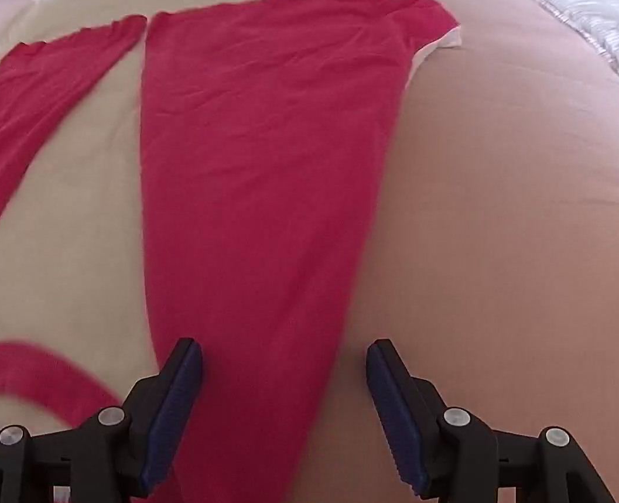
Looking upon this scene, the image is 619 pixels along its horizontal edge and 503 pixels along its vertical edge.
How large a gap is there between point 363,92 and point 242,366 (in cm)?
16.7

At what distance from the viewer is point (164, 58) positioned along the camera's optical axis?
9.12 inches

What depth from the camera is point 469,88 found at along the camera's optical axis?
0.228 metres

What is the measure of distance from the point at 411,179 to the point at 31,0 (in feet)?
2.676

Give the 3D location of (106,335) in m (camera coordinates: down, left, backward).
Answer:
(0.038, 0.089, -0.139)

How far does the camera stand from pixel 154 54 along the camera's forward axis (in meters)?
0.237

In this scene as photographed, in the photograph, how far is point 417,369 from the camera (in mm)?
141

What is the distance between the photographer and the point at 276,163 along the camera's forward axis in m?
0.175

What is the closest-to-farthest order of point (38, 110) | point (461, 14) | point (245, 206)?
1. point (245, 206)
2. point (38, 110)
3. point (461, 14)

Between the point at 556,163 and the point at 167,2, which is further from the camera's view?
the point at 167,2

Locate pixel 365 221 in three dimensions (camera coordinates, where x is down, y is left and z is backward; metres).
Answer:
(-0.013, -0.025, -0.159)

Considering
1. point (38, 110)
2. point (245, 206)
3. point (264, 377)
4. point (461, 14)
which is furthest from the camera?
point (461, 14)

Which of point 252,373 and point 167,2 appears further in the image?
point 167,2

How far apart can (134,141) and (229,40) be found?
0.115 m

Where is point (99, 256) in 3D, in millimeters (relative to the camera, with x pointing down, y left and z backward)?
(3, 104, -158)

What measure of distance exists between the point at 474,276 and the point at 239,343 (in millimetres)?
111

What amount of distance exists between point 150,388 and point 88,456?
3.2 cm

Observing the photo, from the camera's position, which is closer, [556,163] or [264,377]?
[264,377]

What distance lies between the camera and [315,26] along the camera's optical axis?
0.805ft

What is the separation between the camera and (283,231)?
0.156 metres

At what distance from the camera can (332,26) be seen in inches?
9.68

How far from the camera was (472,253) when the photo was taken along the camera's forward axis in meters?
0.166

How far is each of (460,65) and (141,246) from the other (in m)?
0.264
